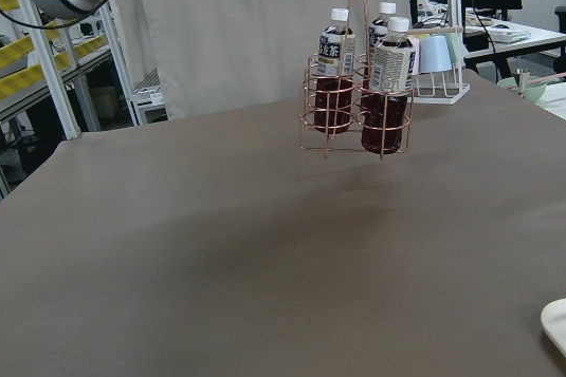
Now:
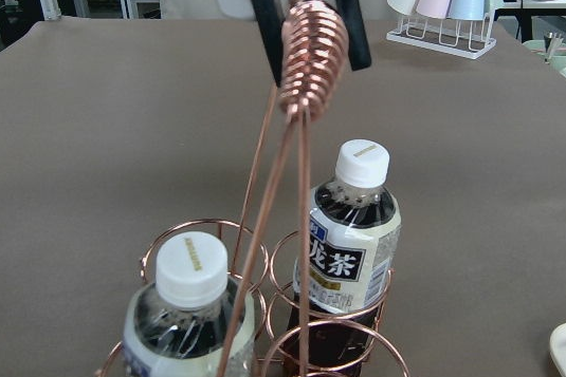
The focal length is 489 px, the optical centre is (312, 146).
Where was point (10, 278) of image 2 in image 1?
[75, 350]
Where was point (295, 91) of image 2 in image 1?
moved
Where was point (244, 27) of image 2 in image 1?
[244, 114]
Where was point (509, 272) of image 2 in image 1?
[502, 272]
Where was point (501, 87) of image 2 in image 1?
[479, 122]
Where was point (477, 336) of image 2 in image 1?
[480, 326]
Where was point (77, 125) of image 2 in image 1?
[111, 220]
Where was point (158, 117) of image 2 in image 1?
[180, 201]
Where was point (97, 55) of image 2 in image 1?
[118, 160]
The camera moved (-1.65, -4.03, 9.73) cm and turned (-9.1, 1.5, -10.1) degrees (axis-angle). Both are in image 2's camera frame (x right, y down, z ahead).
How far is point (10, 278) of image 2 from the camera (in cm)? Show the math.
Same point in image 1: (75, 350)
Lens distortion: small
Corrected for the turn = (75, 350) rotated by (9.1, -1.5, 10.1) degrees = (45, 223)
Parallax in y = 223 − 278 = -55 px
Pixels from centre = 223 − 146 = 77 px
Depth = (focal length × move down − pixels from centre × move ahead) ÷ parallax = (489 × (-4.03) − 77 × 9.73) ÷ (-55) = (-1970.67 − 749.21) ÷ (-55) = -2719.88 ÷ (-55) = 49.5 cm
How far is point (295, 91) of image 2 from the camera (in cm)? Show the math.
Same point in image 1: it moved, so can't triangulate
Depth by eye ≈ 16.2 cm
